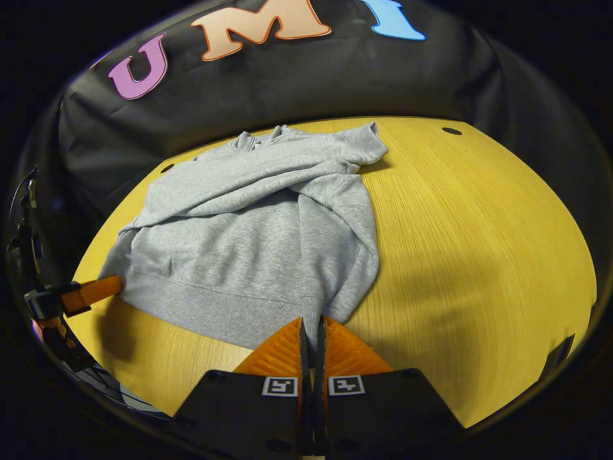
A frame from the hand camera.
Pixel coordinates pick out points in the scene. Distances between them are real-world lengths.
[request] I'd like to know the distance between pixel x=397, y=207 and pixel x=281, y=284.
[reply] About 16.1 cm.
[request] Checking: how far is pixel x=461, y=263 from pixel x=277, y=189?
[reply] About 22.6 cm.
[request] Depth order question: does pixel x=281, y=284 come after pixel x=397, y=207 going away from the camera? Write 1 for yes and 0 for no.
[reply] 0
